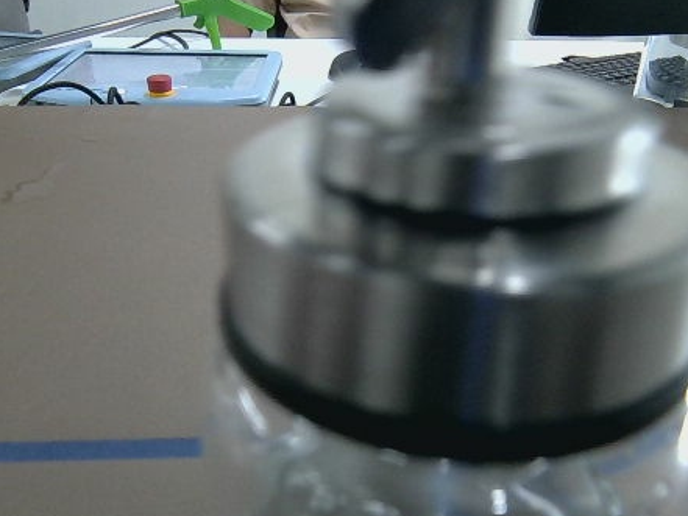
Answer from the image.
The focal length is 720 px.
Let me know the depth of point <172, 178>. Answer in millimeters. Return JSON.
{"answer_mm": 479}

Camera-to-point <99, 219> range, in millimeters? Return JSON.
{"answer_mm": 427}

Which of the two, point <244, 251> or point <242, 147>, is further from the camera? Return JSON.
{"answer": "point <242, 147>"}

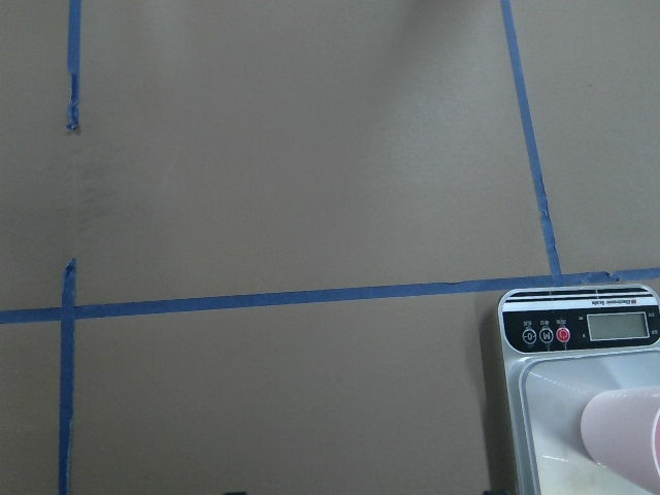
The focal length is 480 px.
Let me know the depth of point <397, 141>. Answer in millimeters. Return JSON.
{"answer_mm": 427}

Camera-to-point <432, 226> range, in millimeters? Return JSON.
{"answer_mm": 415}

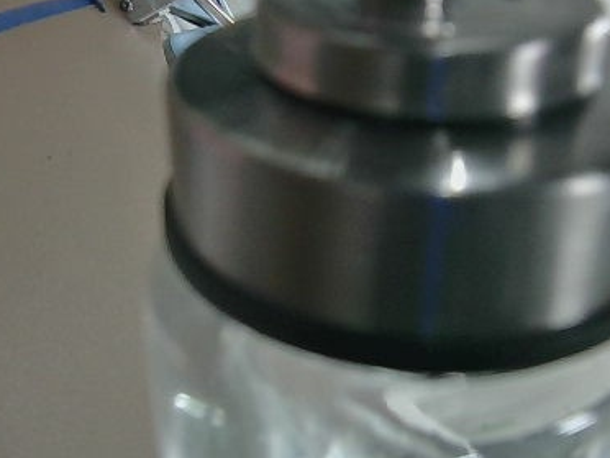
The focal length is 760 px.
Let me know the depth of point <51, 370>. Answer in millimeters. Return JSON.
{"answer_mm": 331}

Camera-to-point <133, 404> range, in millimeters? Return JSON.
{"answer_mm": 375}

